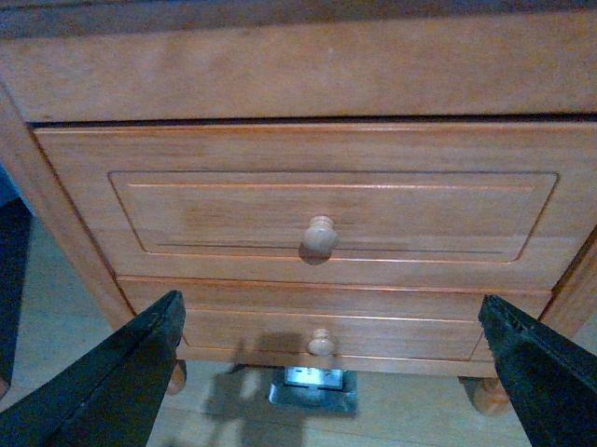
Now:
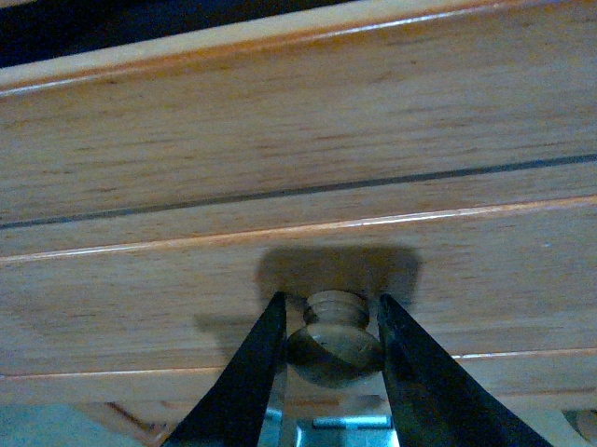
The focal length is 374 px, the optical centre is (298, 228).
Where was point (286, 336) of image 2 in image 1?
on the gripper
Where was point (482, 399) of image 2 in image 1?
on the gripper
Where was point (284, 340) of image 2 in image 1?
on the gripper
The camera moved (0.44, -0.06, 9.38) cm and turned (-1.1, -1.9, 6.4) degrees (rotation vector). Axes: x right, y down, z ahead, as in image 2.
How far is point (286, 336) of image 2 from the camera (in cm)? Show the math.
Match in image 1: it moves with the camera, so can't triangulate
Estimated depth ≈ 8.0 cm
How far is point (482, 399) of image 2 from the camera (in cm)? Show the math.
Match in image 1: it moves with the camera, so can't triangulate
Estimated depth ≈ 6.4 cm
